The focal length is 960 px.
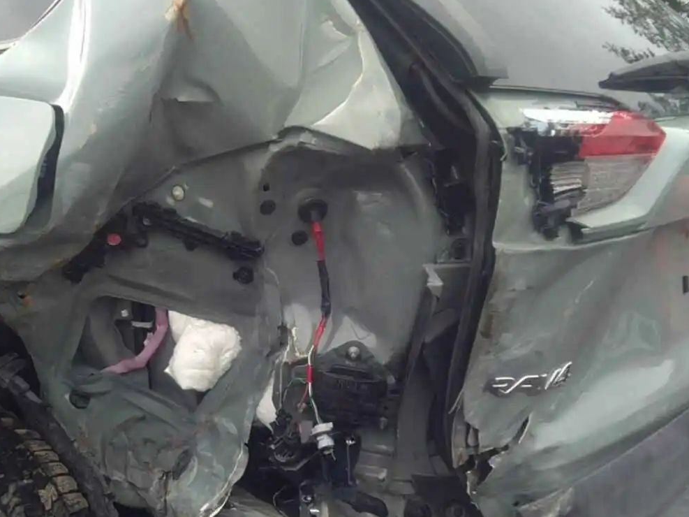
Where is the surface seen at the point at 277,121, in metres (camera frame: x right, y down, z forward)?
(-0.12, -0.23, 1.65)

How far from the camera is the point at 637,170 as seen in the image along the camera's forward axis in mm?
1836

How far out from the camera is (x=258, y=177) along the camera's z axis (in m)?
1.67

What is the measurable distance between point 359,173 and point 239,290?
305 millimetres

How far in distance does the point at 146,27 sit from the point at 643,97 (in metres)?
1.07

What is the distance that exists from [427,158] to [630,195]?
0.40m

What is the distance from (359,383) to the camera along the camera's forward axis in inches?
65.9

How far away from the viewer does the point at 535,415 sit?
68.7 inches

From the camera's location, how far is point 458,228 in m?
1.71

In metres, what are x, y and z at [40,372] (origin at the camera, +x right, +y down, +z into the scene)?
(-0.61, 0.23, 1.87)

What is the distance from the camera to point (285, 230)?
1742 millimetres

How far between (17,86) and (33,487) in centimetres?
75

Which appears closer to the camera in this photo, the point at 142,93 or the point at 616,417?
the point at 142,93

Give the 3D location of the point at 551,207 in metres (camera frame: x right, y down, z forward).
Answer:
(0.34, -0.08, 1.67)

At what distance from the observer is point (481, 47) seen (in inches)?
66.6

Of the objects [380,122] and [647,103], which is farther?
[647,103]

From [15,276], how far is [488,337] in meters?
0.84

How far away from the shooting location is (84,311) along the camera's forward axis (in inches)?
72.6

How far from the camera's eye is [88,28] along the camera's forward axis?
1.62 metres

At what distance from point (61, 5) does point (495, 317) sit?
0.94 meters
